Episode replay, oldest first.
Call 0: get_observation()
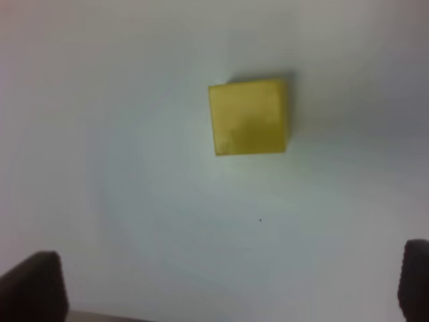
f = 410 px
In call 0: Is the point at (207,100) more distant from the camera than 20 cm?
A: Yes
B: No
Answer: A: Yes
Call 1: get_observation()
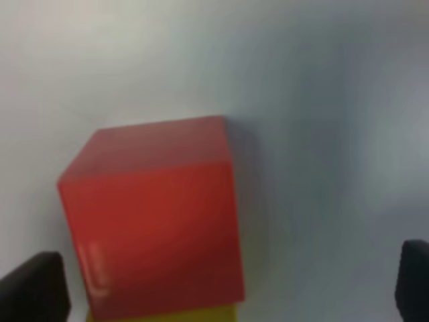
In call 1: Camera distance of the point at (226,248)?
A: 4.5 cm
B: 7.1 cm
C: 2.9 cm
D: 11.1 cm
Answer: D: 11.1 cm
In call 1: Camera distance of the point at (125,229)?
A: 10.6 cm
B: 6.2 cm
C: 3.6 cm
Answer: A: 10.6 cm
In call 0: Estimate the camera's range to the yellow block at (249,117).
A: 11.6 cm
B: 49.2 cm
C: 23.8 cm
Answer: C: 23.8 cm
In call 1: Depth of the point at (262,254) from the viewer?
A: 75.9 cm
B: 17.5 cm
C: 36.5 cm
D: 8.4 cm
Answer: B: 17.5 cm
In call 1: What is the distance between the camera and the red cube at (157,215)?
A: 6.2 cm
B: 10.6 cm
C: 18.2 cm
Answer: B: 10.6 cm
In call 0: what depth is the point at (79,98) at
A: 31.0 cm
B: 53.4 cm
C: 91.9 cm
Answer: A: 31.0 cm
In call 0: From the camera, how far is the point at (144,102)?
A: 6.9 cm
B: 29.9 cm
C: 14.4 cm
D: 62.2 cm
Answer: B: 29.9 cm
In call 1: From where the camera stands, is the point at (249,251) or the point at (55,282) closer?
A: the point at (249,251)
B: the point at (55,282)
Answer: B: the point at (55,282)
